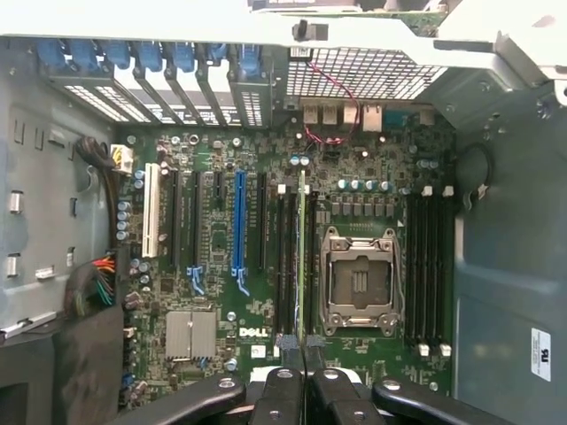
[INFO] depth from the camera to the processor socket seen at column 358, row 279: 33.3 cm.
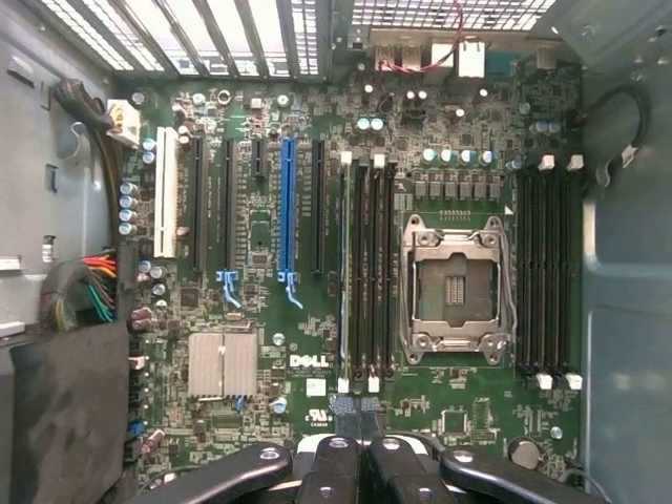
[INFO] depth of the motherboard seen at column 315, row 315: 28.7 cm.
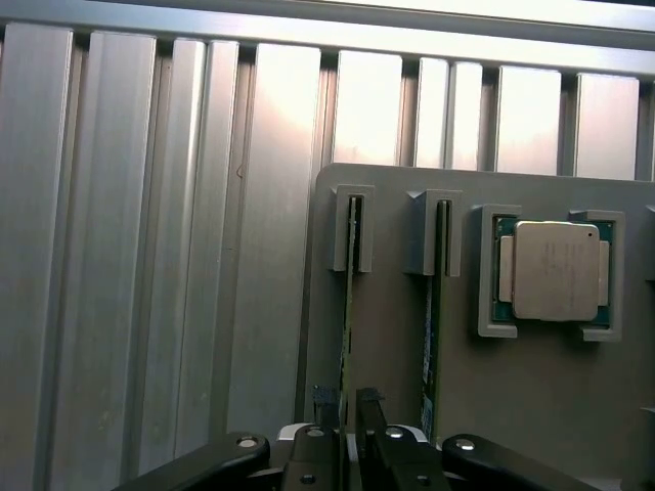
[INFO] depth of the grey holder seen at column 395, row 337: 18.4 cm.
